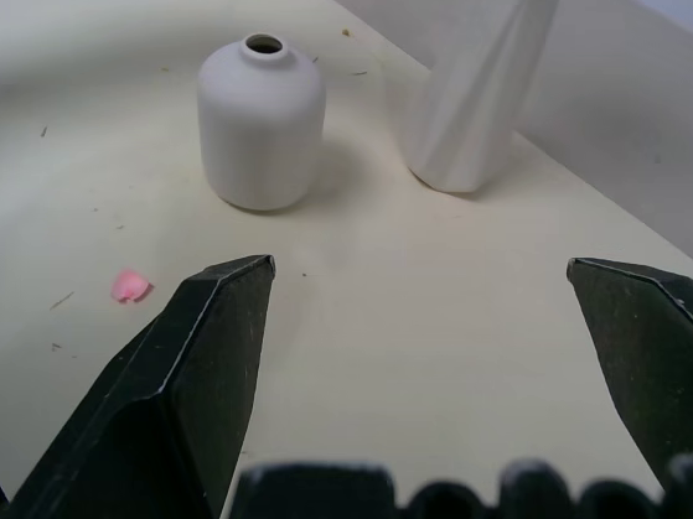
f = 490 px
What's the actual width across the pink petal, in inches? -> roughly 0.7 inches
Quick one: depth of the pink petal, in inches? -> roughly 10.1 inches
